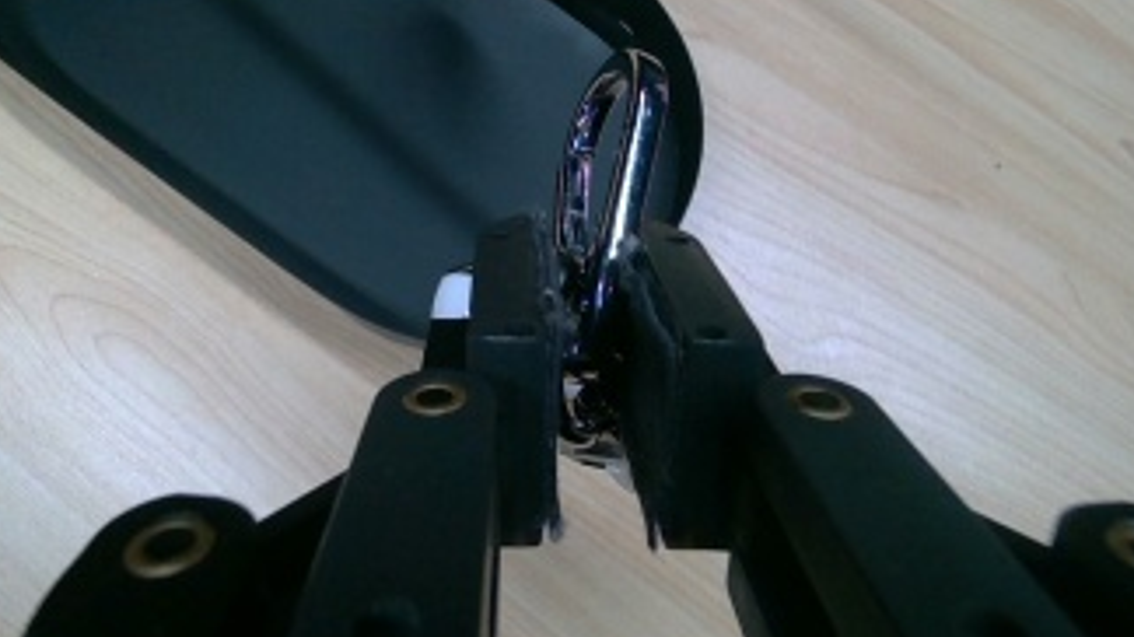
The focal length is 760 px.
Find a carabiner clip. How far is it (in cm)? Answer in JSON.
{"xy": [631, 71], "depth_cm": 10.2}
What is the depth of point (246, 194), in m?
0.272
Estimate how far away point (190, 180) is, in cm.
27.2
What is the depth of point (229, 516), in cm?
6.2
